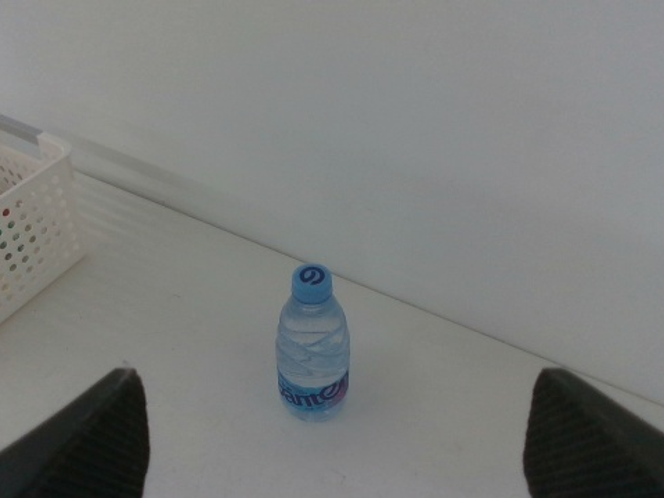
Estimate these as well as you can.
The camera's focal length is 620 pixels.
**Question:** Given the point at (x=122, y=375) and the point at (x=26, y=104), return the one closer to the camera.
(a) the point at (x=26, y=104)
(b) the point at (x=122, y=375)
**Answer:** (b) the point at (x=122, y=375)

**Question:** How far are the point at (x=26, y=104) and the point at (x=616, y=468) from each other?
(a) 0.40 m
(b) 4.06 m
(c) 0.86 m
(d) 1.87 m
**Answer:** (c) 0.86 m

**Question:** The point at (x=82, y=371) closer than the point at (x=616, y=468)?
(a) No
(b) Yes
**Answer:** (a) No

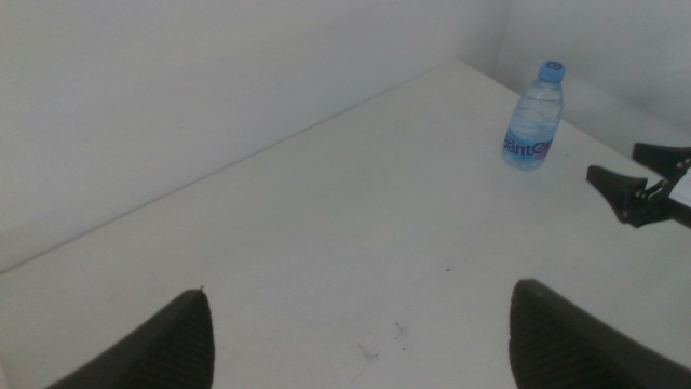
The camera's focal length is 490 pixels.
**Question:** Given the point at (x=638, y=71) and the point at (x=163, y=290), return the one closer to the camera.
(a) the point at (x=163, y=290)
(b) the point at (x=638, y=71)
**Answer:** (a) the point at (x=163, y=290)

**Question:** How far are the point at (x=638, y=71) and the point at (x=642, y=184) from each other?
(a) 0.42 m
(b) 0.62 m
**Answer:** (a) 0.42 m

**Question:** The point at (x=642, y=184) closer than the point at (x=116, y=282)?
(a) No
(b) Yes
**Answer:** (b) Yes

